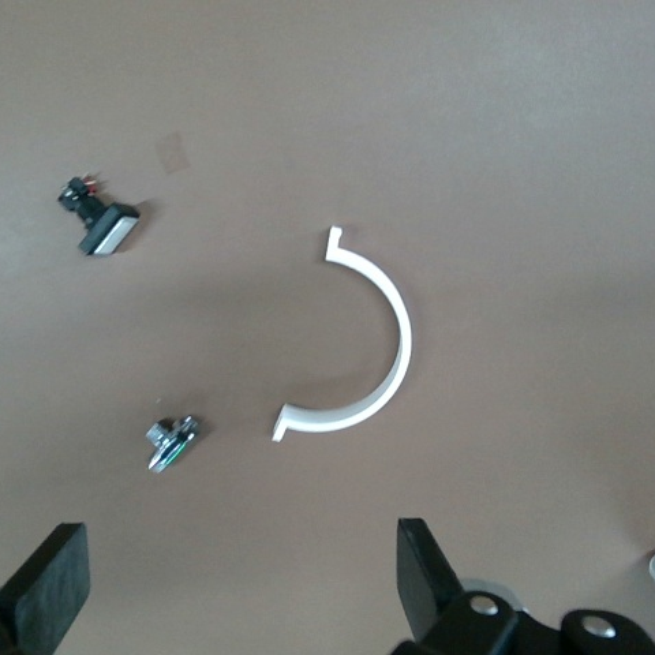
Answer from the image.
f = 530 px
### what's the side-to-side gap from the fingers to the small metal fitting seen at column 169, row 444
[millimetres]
left by 92

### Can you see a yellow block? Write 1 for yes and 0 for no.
0

